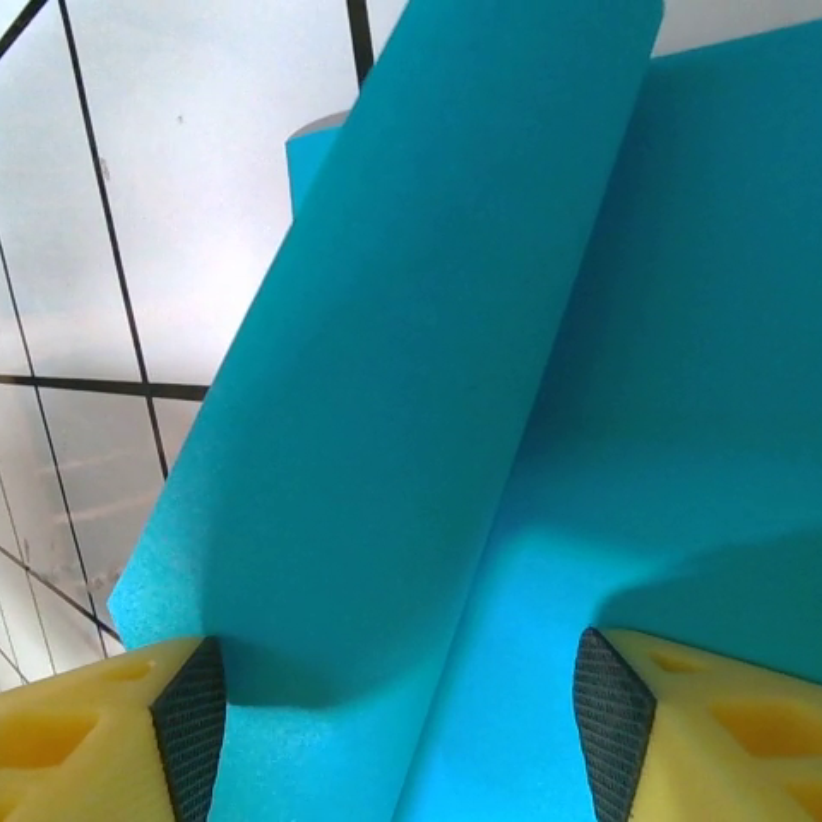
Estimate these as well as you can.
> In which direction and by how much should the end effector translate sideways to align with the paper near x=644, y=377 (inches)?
Approximately 1.1 inches right.
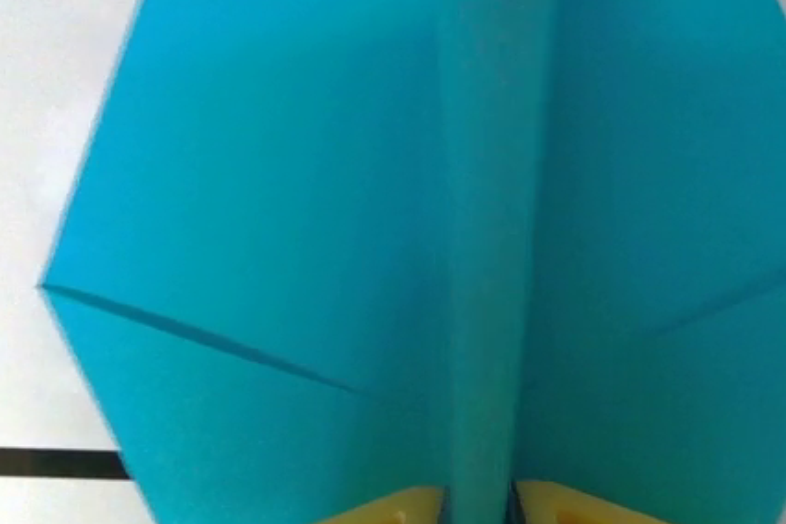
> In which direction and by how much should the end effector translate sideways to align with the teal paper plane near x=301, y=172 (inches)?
Approximately 1.0 inches left.
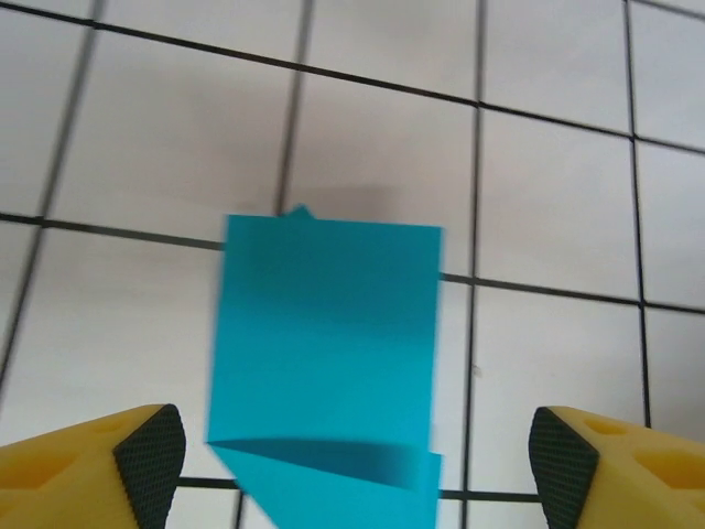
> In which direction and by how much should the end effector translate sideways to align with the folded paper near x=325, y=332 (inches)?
Approximately 0.5 inches left.
